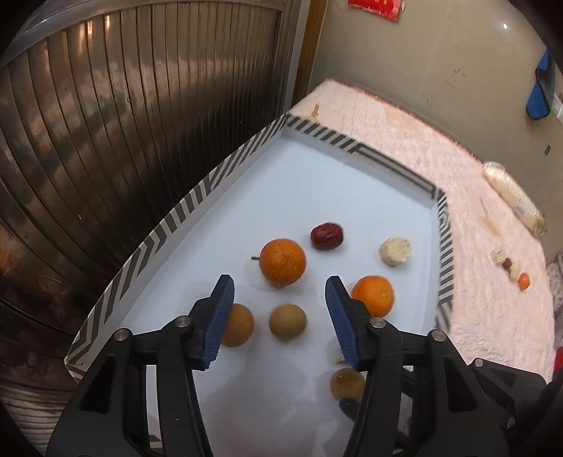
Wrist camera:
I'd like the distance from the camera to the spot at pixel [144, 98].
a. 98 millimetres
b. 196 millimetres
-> b
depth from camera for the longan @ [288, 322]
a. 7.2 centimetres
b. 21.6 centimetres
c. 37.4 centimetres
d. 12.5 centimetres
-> d
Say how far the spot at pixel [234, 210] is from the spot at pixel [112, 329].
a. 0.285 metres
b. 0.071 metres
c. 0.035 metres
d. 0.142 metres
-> d
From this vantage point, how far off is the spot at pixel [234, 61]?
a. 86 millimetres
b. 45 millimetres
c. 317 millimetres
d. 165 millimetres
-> c
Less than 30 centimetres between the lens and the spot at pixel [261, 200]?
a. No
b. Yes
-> b
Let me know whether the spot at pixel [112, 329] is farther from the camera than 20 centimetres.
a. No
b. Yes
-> a
